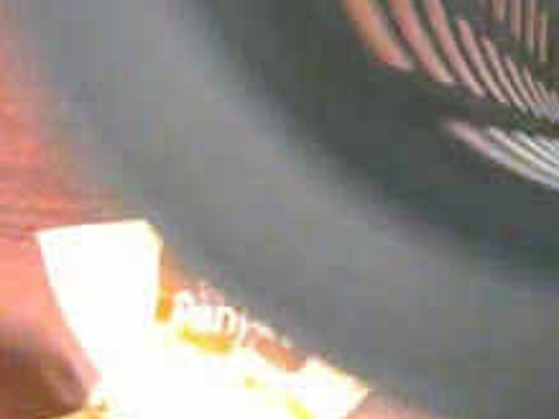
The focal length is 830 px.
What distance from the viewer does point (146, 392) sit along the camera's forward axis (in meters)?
0.35

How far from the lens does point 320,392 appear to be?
0.33 metres

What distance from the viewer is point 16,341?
42.3 centimetres

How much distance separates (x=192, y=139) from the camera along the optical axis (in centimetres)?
7.8

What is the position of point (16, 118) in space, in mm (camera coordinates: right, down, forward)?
(-118, -43, 428)

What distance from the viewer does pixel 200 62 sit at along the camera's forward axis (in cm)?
7.8

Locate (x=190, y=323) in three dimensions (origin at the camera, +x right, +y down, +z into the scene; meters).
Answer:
(-0.032, 0.043, 0.334)

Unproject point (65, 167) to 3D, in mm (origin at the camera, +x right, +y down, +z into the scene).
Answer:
(-94, -20, 417)

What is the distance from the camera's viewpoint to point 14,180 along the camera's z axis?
42.7 cm

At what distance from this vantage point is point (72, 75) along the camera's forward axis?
0.262 feet

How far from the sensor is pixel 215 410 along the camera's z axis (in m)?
0.34

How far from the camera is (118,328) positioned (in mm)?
348
